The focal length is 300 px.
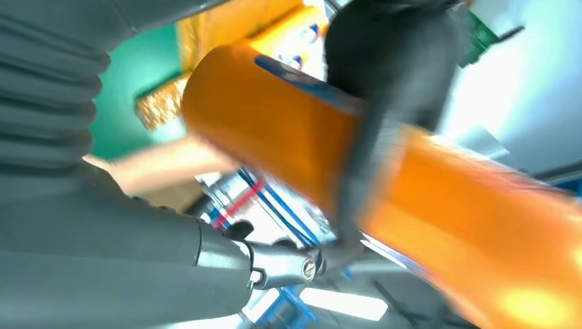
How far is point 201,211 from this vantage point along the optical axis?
0.928 meters

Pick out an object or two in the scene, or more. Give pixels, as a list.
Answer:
- bottle (274, 116)
